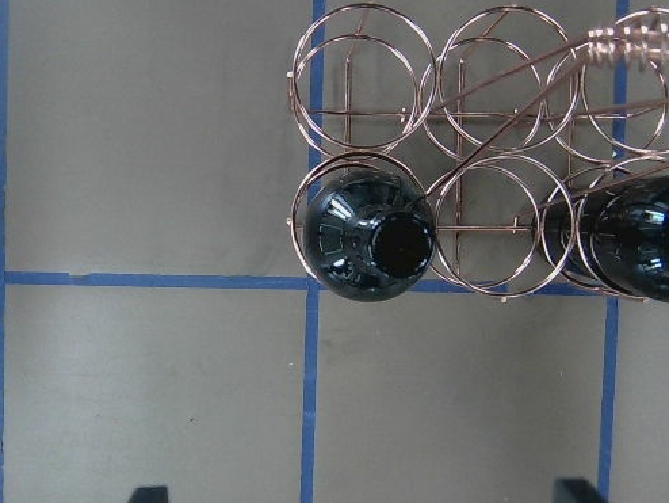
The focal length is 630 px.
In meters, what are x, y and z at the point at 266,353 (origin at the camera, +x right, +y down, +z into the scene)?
(-0.054, 0.080, 0.489)

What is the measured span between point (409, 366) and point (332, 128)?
0.196 meters

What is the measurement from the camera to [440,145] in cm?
45.8

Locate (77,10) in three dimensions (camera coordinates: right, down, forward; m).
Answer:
(-0.196, -0.184, 0.474)

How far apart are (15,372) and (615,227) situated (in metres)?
0.438

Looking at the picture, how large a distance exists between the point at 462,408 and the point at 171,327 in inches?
9.37

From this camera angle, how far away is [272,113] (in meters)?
0.484

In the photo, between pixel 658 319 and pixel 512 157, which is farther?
pixel 658 319

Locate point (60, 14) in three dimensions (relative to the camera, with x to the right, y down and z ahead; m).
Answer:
(-0.209, -0.181, 0.474)

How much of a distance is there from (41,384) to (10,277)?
87 millimetres

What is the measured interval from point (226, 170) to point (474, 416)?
0.275 meters

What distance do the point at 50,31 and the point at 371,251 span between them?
0.371 m

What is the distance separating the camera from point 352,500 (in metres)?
0.495

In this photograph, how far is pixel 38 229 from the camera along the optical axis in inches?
18.79

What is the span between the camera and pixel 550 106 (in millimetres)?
496

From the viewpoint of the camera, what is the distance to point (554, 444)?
1.645 feet

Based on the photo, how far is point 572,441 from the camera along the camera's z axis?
1.647 ft

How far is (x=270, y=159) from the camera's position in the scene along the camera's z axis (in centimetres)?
48.5

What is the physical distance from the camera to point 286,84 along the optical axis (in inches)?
19.06
